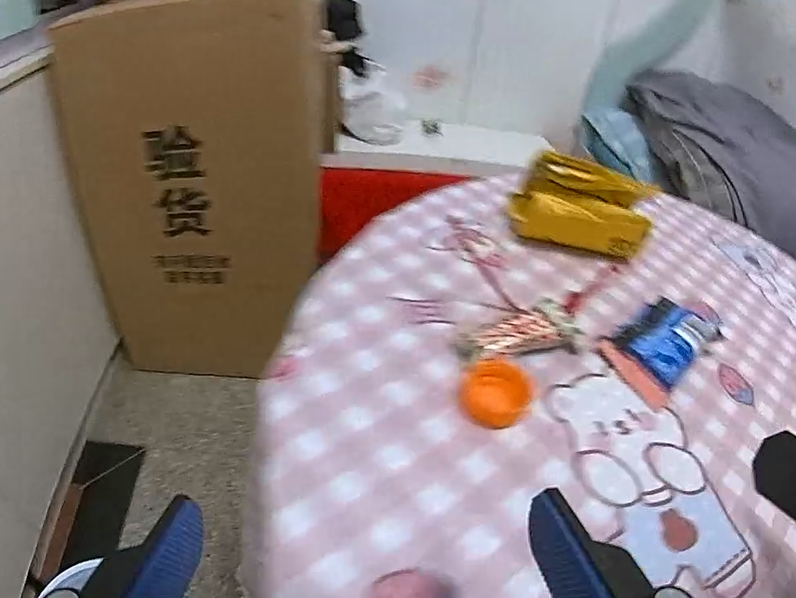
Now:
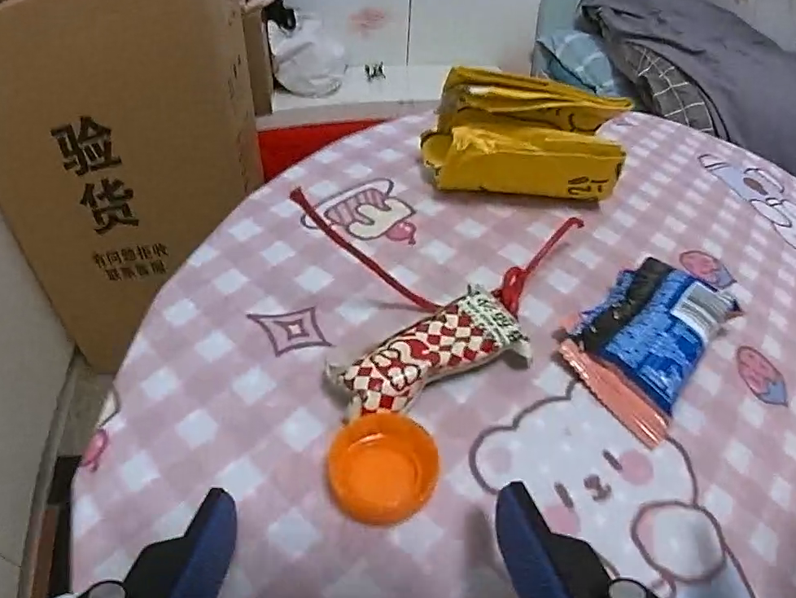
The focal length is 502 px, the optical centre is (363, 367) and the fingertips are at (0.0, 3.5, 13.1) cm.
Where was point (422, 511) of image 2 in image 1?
[518, 424]
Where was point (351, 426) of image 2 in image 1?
[474, 367]
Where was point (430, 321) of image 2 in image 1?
[521, 315]
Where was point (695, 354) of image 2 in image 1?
[687, 357]
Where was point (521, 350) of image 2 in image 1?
[576, 342]
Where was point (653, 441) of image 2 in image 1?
[657, 408]
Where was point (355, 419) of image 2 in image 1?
[477, 363]
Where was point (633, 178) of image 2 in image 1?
[655, 244]
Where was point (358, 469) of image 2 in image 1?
[480, 392]
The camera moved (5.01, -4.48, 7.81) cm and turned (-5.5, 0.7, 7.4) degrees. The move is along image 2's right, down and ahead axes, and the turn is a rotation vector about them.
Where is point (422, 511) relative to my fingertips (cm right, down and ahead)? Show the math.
Same point in image 1: (518, 424)
Lens distortion: small
Without the rotation = (518, 424) rotated by (5.5, -0.7, -7.4) degrees = (514, 356)
Parallax in y = 356 - 511 = -155 px
Pixels from centre = 356 - 367 = -11 px
Depth = (focal length * move down - pixels from centre * move ahead) / parallax = (502 * (-4.48) - (-11) * 7.81) / (-155) = (-2248.96 - (-85.91)) / (-155) = -2163.05 / (-155) = 14.0 cm
Right of the camera = (x - centre x) * depth / focal length = (422 - 363) * 14.0 / 502 = 1.6 cm
Down from the camera = (y - centre y) * depth / focal length = (511 - 367) * 14.0 / 502 = 4.0 cm
From the fingertips = (right, down, depth) - fingertips = (1.6, 4.0, 14.0) - (0.0, 3.5, 13.1) = (1.6, 0.5, 0.9) cm
Would closing now pinch that exact spot? maybe
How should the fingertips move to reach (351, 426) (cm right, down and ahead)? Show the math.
Same point in image 1: (474, 367)
Lens distortion: small
Without the rotation = (474, 367) rotated by (5.5, -0.7, -7.4) degrees = (464, 305)
Parallax in y = 305 - 426 = -121 px
Pixels from centre = 305 - 367 = -62 px
Depth = (focal length * move down - pixels from centre * move ahead) / parallax = (502 * (-4.48) - (-62) * 7.81) / (-121) = (-2248.96 - (-484.22)) / (-121) = -1764.74 / (-121) = 14.6 cm
Right of the camera = (x - centre x) * depth / focal length = (351 - 363) * 14.6 / 502 = -0.3 cm
Down from the camera = (y - centre y) * depth / focal length = (426 - 367) * 14.6 / 502 = 1.7 cm
From the fingertips = (right, down, depth) - fingertips = (-0.3, 1.7, 14.6) - (0.0, 3.5, 13.1) = (-0.3, -1.8, 1.5) cm
Would closing now pinch that exact spot? no
